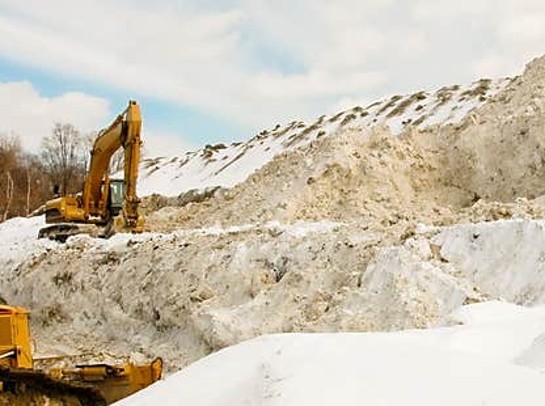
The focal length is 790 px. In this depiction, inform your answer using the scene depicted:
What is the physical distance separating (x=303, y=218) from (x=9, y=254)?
7.70 m

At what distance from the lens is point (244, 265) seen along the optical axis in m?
14.8

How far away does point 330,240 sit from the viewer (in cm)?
1428

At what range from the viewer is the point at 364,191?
1844 centimetres

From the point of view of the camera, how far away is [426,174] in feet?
64.3

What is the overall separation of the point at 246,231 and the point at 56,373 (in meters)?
6.47

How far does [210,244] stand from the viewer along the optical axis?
15761mm

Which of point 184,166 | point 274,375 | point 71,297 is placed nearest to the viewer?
point 274,375

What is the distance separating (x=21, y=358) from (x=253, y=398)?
5.15 m

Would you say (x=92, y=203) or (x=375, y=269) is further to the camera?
(x=92, y=203)

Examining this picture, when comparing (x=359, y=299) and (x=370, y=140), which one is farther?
(x=370, y=140)

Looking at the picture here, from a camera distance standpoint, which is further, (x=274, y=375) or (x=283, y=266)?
(x=283, y=266)

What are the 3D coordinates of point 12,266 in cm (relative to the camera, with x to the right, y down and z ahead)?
(-599, 151, 1879)

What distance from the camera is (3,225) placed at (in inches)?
1169

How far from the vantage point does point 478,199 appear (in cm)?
1903

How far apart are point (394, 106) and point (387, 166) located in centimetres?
3594

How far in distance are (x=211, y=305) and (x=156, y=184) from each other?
118 ft

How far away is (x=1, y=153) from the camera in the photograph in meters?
47.5

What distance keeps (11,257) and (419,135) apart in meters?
10.7

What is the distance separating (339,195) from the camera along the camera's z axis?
59.8ft

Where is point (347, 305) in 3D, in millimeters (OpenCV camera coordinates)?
(1193, 1626, 12359)

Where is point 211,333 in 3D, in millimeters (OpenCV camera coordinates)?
(-1046, 2257, 13626)

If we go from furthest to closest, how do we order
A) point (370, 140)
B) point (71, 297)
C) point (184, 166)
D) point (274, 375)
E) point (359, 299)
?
point (184, 166) > point (370, 140) > point (71, 297) > point (359, 299) > point (274, 375)
